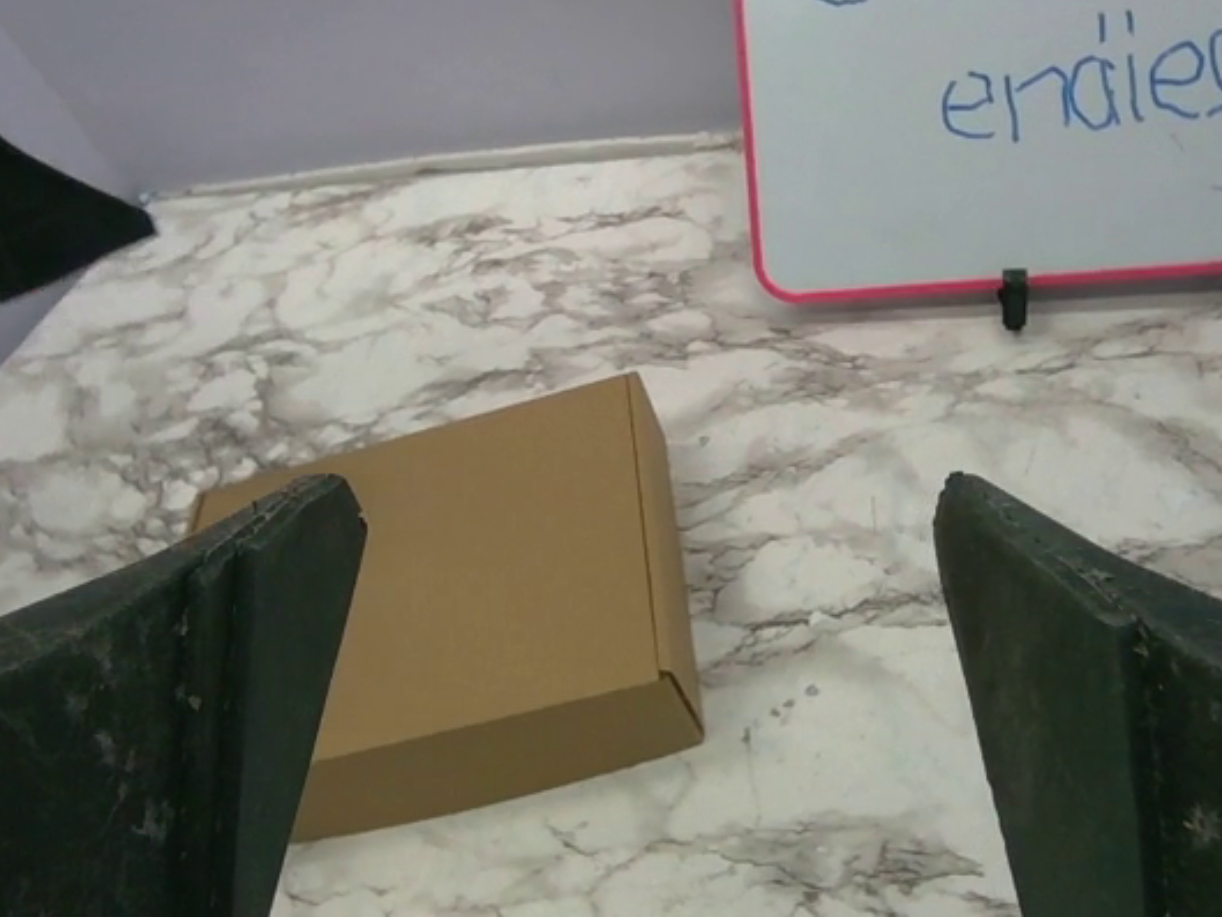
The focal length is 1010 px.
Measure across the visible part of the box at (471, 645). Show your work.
Actual size ≈ 19.3 cm
Edge pixels: (414, 435), (513, 796)
Size in pixels = √((513 - 414)² + (796 - 435)²) = 374 px
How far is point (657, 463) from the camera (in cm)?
50.7
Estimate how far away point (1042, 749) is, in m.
0.106
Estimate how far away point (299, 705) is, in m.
0.126
